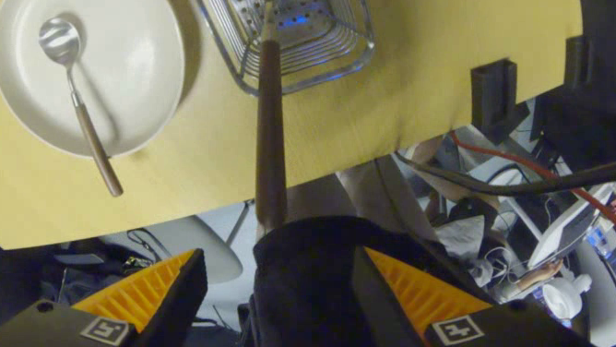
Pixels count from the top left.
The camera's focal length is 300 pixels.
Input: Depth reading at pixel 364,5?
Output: 8.2 in.
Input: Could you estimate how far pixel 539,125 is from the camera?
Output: 55.8 in.
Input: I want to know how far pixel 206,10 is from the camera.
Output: 7.7 in.
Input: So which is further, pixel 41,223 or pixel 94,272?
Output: Pixel 94,272.
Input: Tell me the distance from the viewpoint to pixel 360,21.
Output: 8.6 in.
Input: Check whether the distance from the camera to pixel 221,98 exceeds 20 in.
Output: No.
